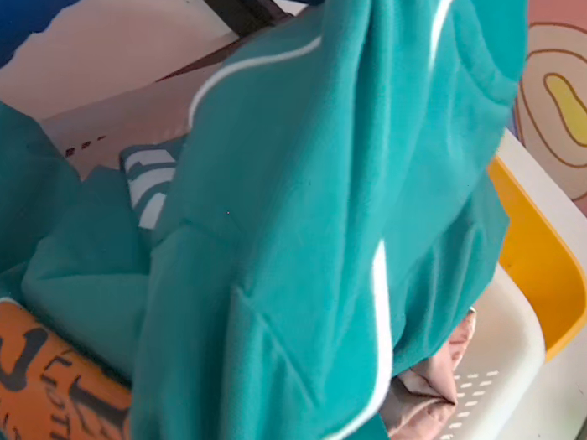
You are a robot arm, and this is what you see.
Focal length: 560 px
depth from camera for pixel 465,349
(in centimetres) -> Close to 38.3 centimetres.
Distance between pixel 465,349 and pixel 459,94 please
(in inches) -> ~11.0 inches
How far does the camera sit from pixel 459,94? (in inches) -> Somewhere near 5.3 inches.
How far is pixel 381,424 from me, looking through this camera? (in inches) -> 12.1 inches.
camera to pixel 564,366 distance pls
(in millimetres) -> About 569 millimetres.
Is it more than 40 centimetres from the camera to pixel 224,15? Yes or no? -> yes
